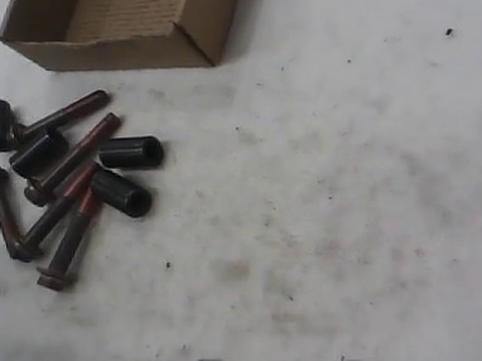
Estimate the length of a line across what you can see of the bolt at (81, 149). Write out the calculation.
Physical span ≈ 7.3 cm
Edge pixels: (30, 201), (115, 116)
Apparent span = √((115 - 30)² + (201 - 116)²) = 120 px
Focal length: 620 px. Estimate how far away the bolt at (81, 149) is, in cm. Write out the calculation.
Distance = focal length · physical span / apparent span = 620 · 7.3 / 120 = 37.7 cm
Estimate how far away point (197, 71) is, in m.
0.362
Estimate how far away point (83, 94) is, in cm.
40.5
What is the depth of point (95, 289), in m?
0.347
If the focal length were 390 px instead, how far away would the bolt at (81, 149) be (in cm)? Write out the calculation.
Distance = focal length · physical span / apparent span = 390 · 7.3 / 120 = 23.7 cm
